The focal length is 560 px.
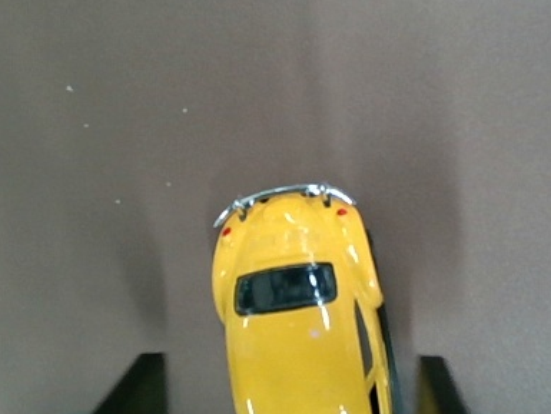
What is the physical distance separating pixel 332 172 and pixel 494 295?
0.060 metres

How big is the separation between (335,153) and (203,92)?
0.140ft

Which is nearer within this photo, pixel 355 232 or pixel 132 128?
pixel 355 232

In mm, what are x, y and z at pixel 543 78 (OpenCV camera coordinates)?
(75, -36, 147)

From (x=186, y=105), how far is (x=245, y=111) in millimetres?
18

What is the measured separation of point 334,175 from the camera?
16.1 cm

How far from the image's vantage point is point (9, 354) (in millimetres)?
188

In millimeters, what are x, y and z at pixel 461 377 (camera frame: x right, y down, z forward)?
(56, 51, 165)

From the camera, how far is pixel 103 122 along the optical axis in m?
0.170

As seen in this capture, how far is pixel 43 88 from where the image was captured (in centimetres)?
17.1

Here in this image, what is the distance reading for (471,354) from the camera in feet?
0.536

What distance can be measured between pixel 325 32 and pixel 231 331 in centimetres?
8.5

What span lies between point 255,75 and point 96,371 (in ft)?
0.347

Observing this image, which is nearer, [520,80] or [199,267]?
[520,80]

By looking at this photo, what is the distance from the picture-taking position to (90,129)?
171 millimetres

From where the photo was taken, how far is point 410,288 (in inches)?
6.42

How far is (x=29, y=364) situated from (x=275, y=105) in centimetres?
11.4

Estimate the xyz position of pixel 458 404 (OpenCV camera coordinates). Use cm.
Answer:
(4.2, 4.5, 12.6)

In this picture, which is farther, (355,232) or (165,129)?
(165,129)

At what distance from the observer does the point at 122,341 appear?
0.593ft

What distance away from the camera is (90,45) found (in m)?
0.167
